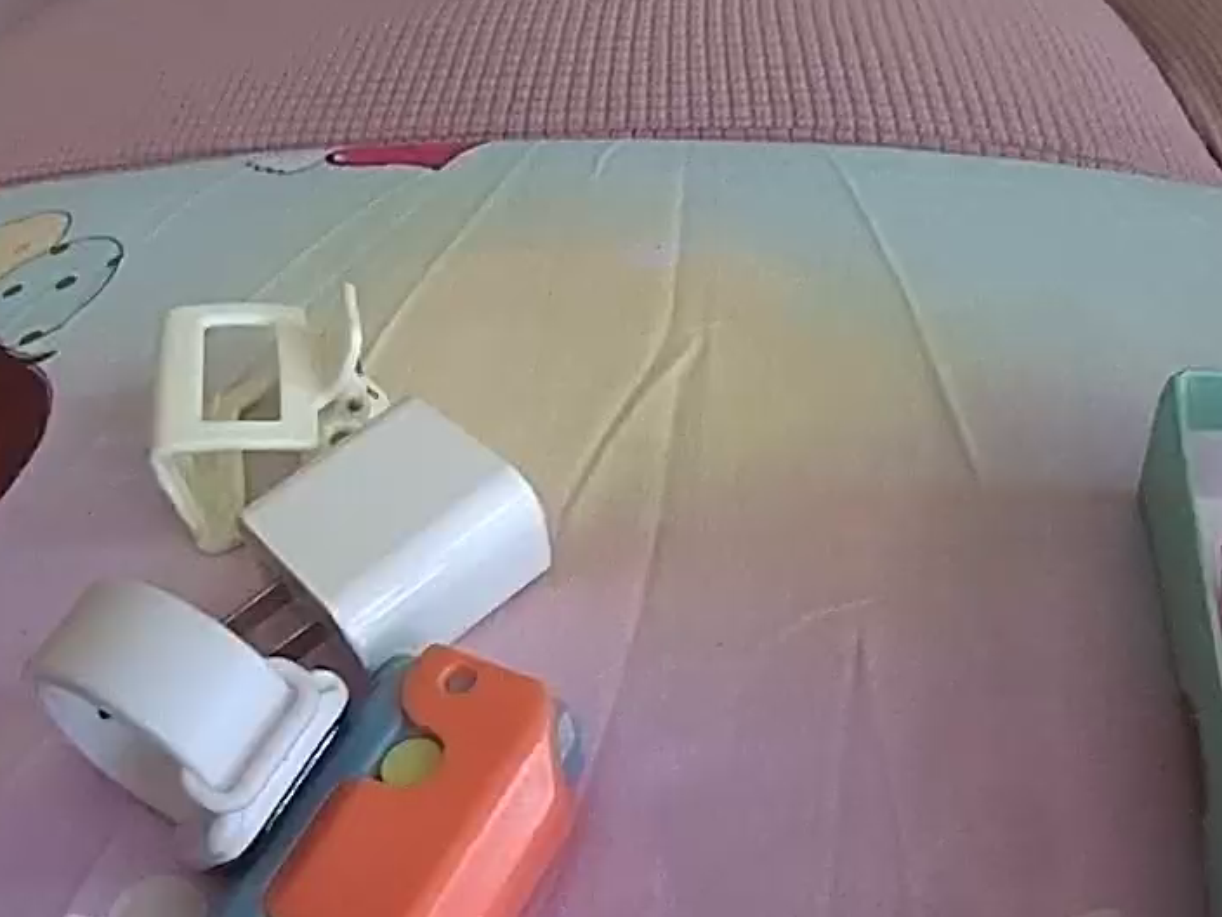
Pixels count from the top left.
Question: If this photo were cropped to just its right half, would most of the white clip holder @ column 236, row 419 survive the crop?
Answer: no

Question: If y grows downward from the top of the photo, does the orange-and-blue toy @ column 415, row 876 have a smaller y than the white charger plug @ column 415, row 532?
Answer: no

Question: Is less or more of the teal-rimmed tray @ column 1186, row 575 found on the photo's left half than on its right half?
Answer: less

